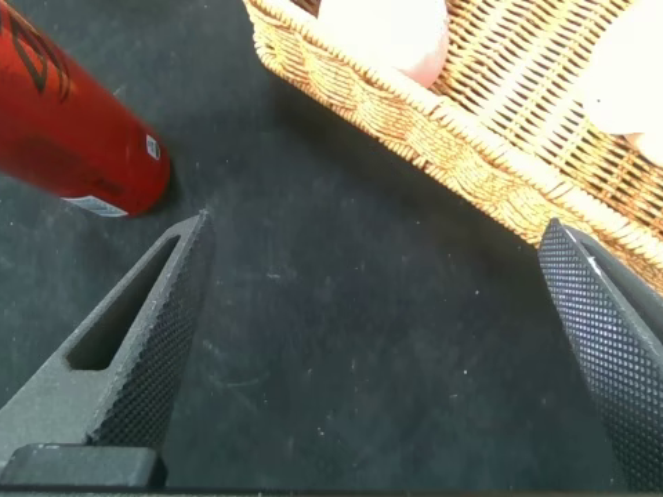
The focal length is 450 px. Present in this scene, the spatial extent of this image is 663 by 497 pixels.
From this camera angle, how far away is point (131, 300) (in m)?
0.094

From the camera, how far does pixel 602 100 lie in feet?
0.648

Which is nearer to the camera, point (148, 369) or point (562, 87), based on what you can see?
point (148, 369)

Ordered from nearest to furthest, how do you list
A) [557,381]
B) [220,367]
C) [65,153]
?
[65,153]
[557,381]
[220,367]

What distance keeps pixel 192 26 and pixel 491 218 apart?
211 millimetres

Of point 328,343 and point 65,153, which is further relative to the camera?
point 328,343

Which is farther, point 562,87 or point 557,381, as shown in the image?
point 562,87

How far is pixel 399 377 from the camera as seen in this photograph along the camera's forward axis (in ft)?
0.723

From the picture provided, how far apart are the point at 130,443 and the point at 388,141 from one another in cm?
19.7

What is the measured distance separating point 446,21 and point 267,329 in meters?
0.175

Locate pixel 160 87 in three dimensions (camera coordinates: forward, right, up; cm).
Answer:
(27.0, -10.2, 9.6)

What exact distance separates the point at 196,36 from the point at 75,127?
126mm

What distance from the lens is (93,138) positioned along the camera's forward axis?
19.0 cm

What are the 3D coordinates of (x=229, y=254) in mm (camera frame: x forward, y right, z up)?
(244, -55, -3)

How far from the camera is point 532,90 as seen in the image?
23.8 centimetres

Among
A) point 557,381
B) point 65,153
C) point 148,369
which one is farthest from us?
point 557,381

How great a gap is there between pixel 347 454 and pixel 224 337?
8.5 cm

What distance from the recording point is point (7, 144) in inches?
6.33

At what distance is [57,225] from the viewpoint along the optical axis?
0.260m

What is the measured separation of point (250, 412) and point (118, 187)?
0.129 metres

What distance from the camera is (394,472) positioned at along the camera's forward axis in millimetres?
211

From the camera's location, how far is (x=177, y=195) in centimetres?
25.5

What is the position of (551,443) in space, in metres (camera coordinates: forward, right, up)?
(0.205, 0.103, -0.092)
